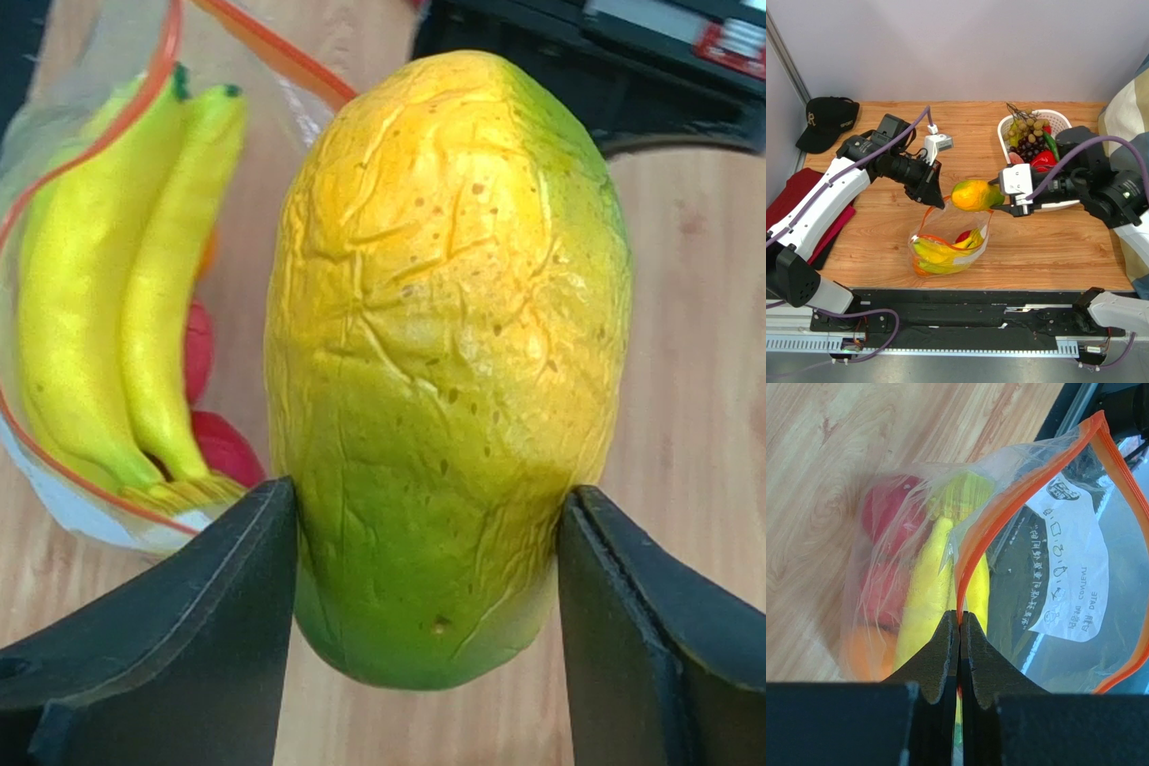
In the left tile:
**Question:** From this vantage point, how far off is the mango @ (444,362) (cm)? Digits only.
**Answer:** 13.0

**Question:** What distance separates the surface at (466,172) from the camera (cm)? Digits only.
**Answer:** 13.0

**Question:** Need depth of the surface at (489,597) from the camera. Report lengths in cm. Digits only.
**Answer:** 14.2

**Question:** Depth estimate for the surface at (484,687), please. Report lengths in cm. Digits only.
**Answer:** 51.2

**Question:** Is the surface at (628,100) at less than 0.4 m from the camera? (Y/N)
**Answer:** Y.

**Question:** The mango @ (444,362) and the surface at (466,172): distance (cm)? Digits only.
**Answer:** 2.8

